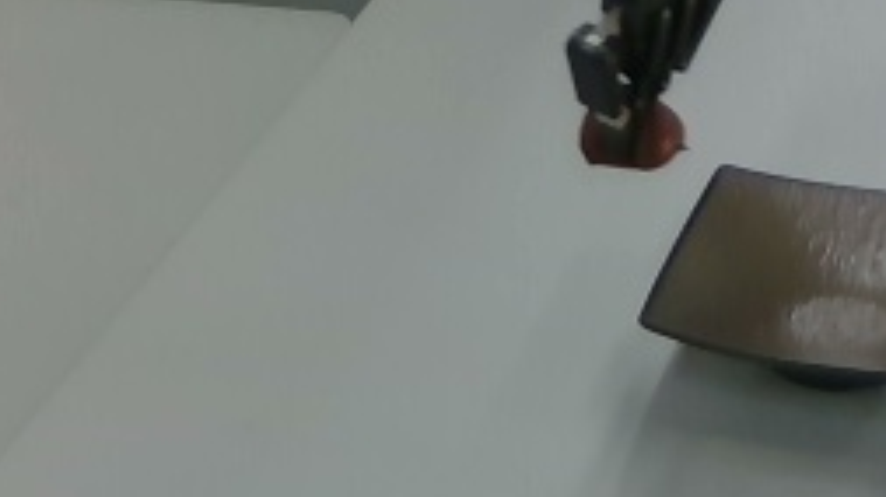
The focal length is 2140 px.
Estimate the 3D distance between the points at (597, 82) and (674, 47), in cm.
6.2
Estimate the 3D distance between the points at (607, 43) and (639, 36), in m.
0.023
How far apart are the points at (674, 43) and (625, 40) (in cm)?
4.4
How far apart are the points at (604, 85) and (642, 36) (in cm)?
3.7
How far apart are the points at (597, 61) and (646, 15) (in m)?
0.043
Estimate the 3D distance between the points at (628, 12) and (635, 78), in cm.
5.2
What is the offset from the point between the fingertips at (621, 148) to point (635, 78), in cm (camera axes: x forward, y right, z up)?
-5.9, -0.1, 3.0
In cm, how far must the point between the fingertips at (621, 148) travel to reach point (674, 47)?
7.5
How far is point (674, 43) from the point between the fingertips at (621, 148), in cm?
7.7
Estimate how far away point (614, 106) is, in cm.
120.5
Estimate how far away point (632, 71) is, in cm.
120.8
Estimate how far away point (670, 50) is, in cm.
121.9
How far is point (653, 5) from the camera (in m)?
1.181
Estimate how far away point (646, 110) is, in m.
1.251
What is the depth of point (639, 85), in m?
1.216
